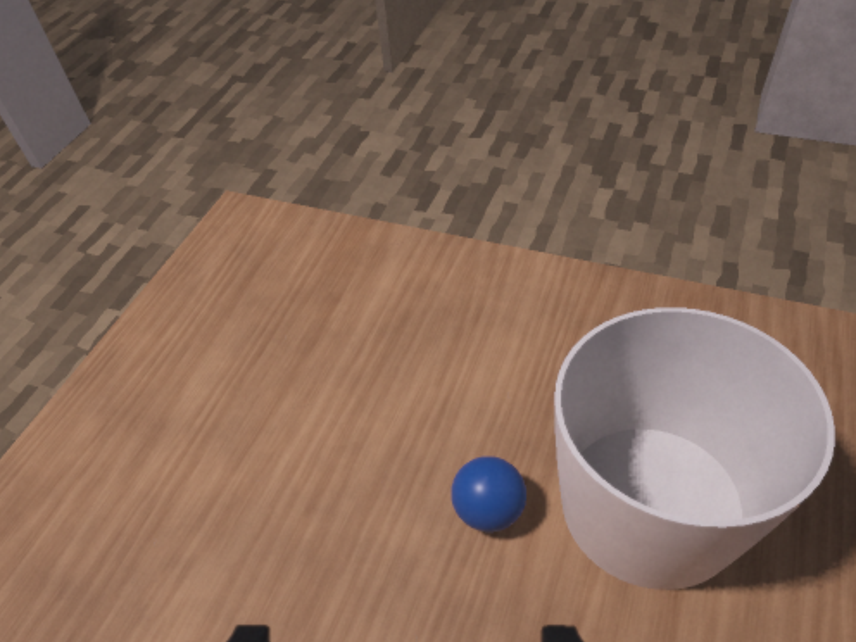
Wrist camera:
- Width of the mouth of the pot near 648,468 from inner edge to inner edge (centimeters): 11 cm
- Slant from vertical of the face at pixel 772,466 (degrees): 7 degrees
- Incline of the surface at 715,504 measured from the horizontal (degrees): 0 degrees
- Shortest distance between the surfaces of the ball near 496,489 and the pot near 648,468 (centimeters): 2 cm
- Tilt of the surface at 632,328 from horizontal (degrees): 86 degrees
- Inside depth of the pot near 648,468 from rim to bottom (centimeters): 9 cm
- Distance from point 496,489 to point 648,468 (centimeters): 10 cm
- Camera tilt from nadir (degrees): 43 degrees
